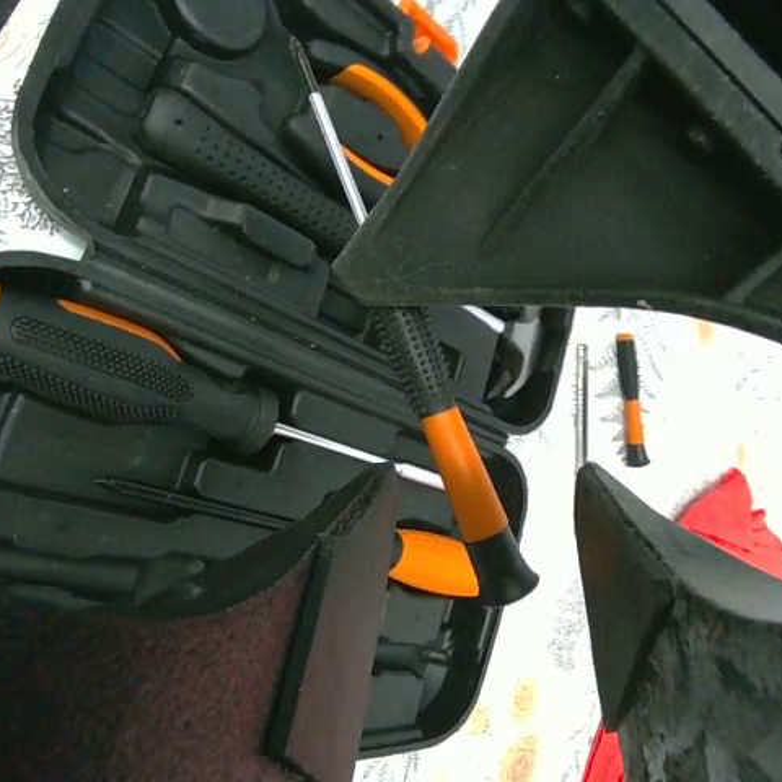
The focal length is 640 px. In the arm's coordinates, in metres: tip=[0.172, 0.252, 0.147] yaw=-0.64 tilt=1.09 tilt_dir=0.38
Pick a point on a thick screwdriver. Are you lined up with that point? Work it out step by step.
Thick screwdriver: at (74, 354)
Spot straight below the gripper: (476, 477)
Offset right in the picture ≈ -0.060 m
Offset up in the picture ≈ 0.031 m
Picture right, in the arm's axes = (cos(yaw), sin(yaw)) = (cos(-0.64), sin(-0.64)) = (0.802, -0.597)
Picture up, in the arm's axes = (-sin(yaw), cos(yaw)) = (0.597, 0.802)
Move = offset right × picture right + offset up × picture up = -0.060 × (0.802, -0.597) + 0.031 × (0.597, 0.802) = (-0.030, 0.061) m
Goal = tip + move = (0.172, 0.252) + (-0.030, 0.061) = (0.142, 0.313) m
Length of the move = √((-0.030)² + 0.061²) = 0.068 m
Lined up (within 0.02 m)? 0.068 ≥ 0.02, so no
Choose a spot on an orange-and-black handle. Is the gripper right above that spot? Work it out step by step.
Orange-and-black handle: at (628, 346)
Spot straight below the gripper: (476, 477)
Offset right in the picture ≈ 0.274 m
Offset up in the picture ≈ 0.051 m
Picture right, in the arm's axes = (cos(yaw), sin(yaw)) = (cos(-0.64), sin(-0.64)) = (0.802, -0.597)
Picture up, in the arm's axes = (-sin(yaw), cos(yaw)) = (0.597, 0.802)
Move = offset right × picture right + offset up × picture up = 0.274 × (0.802, -0.597) + 0.051 × (0.597, 0.802) = (0.250, -0.123) m
Goal = tip + move = (0.172, 0.252) + (0.250, -0.123) = (0.422, 0.129) m
Length of the move = √(0.250² + (-0.123)²) = 0.279 m
Lined up (within 0.02 m)? 0.279 ≥ 0.02, so no
